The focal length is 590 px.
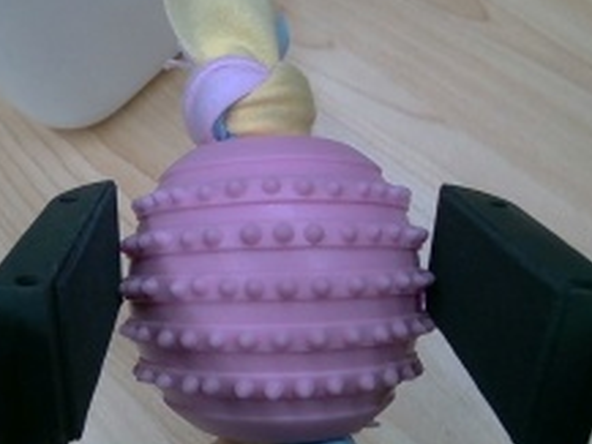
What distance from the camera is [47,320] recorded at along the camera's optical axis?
2.76 inches

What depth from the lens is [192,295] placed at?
8.6cm

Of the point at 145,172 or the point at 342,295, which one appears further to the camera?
the point at 145,172

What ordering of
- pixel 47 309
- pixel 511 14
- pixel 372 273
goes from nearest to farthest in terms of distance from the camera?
pixel 47 309 < pixel 372 273 < pixel 511 14

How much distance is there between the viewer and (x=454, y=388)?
23.1cm

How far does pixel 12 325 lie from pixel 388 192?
59mm

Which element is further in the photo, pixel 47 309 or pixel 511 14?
pixel 511 14

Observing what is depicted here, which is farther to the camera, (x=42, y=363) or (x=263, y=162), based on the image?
(x=263, y=162)

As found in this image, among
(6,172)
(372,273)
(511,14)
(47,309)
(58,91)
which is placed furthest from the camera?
(511,14)

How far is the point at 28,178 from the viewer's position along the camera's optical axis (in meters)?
0.261

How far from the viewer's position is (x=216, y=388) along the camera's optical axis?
8.5 cm

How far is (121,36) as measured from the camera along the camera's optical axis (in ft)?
0.772

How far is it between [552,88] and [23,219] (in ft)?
0.813

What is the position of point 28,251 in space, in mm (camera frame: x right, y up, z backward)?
(-37, -4, -78)

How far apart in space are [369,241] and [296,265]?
1.2 cm

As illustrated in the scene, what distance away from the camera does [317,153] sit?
0.311ft

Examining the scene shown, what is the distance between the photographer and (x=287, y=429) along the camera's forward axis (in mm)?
89

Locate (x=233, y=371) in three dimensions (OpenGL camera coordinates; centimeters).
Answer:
(-0.9, -2.2, -8.6)

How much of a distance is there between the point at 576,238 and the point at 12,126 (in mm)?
257

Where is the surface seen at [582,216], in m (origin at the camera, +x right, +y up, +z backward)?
(0.117, 0.002, -0.260)

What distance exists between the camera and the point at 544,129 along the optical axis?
0.275m

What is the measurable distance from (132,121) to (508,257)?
0.727ft

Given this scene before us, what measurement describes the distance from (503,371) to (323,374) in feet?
0.085
